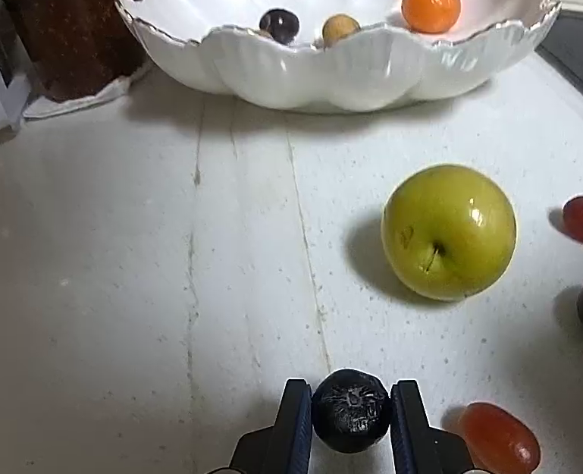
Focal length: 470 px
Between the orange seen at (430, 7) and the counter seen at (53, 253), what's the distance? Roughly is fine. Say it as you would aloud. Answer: Twenty-nine centimetres.
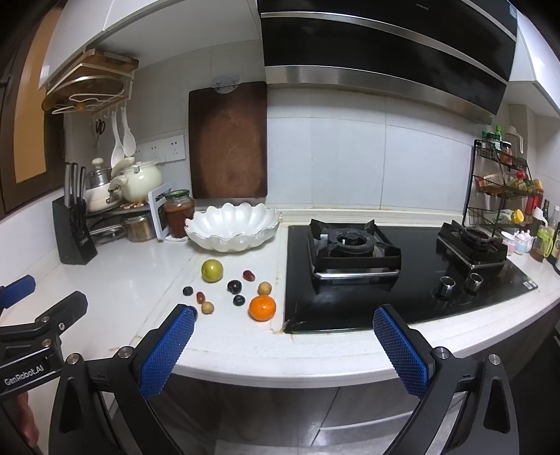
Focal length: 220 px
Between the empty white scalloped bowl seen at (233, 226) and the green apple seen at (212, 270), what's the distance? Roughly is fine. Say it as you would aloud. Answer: Twenty-nine centimetres.
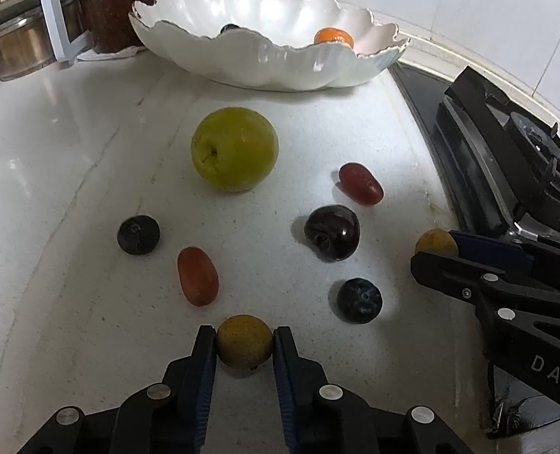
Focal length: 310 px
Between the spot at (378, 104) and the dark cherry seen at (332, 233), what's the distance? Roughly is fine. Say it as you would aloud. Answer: Twenty centimetres.
